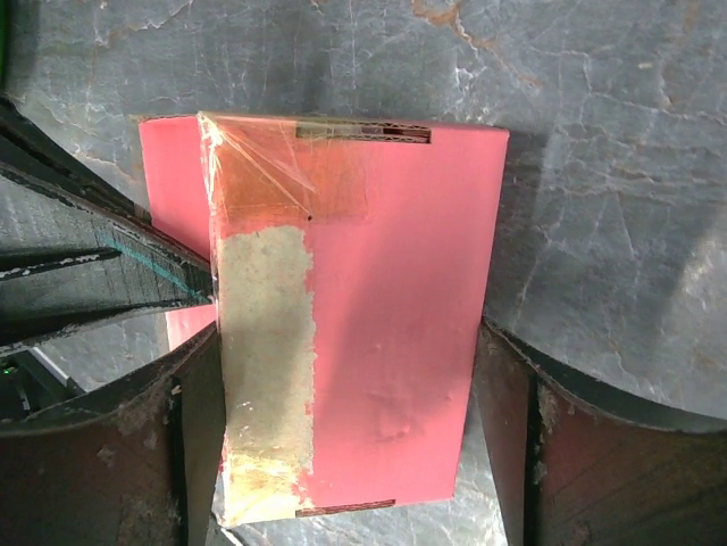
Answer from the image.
The pale torn strip at [266, 302] sits 12 cm from the camera.
